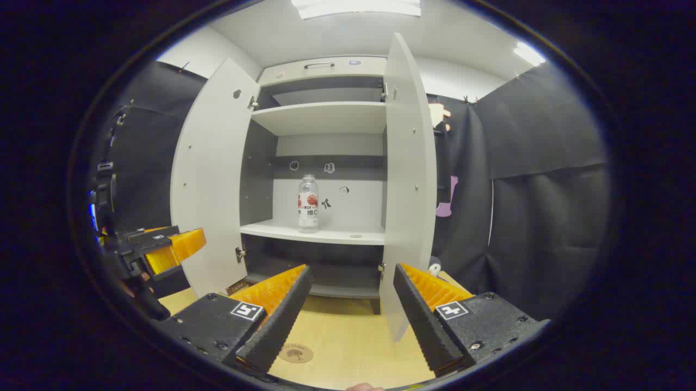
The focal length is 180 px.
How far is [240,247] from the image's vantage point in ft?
1.592

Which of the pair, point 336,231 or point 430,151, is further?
point 336,231

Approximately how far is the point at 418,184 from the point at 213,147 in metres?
0.473

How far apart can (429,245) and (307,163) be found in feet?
2.155

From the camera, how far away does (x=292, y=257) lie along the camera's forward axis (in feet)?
2.515

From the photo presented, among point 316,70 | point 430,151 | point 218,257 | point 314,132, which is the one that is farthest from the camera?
point 314,132

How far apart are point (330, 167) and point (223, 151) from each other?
1.484 feet

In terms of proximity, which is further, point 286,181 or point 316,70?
point 286,181

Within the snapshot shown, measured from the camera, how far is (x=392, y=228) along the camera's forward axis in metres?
0.404

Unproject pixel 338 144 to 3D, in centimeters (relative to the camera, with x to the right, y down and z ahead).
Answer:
(-4.3, -27.5, 72.4)

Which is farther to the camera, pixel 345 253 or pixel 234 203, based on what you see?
pixel 345 253

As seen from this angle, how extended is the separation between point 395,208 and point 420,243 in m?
0.170

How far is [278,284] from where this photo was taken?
10.6 centimetres

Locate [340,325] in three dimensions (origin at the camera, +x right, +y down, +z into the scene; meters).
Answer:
(-0.028, 0.487, 0.449)

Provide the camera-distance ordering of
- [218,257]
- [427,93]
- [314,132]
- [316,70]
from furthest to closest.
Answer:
[427,93], [314,132], [316,70], [218,257]

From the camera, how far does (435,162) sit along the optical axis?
0.206 meters

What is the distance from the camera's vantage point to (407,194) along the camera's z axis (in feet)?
0.957

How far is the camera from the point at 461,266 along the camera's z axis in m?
0.916

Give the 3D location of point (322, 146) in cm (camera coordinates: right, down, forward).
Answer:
(-11.3, -26.4, 73.1)

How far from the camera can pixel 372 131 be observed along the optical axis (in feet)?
2.153

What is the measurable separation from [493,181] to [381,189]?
0.770 m

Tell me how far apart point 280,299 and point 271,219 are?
2.386 ft

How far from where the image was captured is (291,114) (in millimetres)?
487
